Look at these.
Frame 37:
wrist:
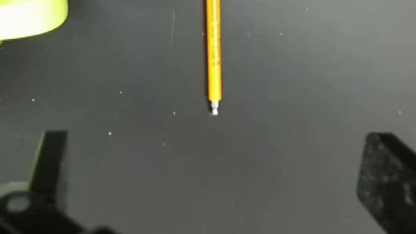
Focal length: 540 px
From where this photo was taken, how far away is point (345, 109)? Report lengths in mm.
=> 386 mm
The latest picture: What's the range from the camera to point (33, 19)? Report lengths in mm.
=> 252 mm
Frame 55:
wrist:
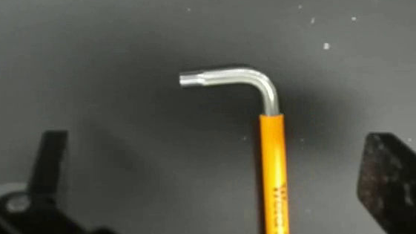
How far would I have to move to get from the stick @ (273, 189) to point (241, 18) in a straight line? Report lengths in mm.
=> 62 mm
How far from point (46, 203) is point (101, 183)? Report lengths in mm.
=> 87 mm
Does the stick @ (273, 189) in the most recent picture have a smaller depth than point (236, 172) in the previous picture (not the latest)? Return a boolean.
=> true
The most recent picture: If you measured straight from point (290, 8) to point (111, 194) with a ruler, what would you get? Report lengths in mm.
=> 94 mm
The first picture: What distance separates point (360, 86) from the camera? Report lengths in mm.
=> 380 mm
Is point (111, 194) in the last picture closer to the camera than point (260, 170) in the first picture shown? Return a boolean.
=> true
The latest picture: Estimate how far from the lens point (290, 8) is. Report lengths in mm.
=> 197 mm
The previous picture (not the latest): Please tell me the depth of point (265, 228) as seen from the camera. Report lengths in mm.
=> 417 mm
